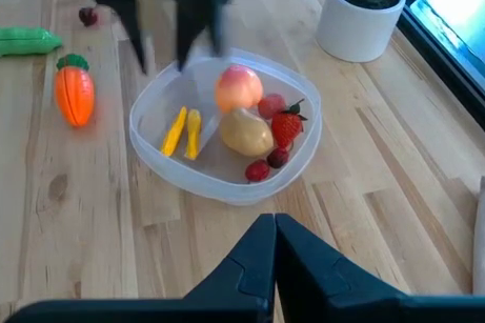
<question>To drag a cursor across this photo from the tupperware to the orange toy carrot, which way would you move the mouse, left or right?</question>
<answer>Left</answer>
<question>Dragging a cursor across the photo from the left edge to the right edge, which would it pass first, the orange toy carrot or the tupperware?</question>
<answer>The orange toy carrot</answer>
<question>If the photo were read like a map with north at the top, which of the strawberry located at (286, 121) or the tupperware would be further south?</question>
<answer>The tupperware</answer>
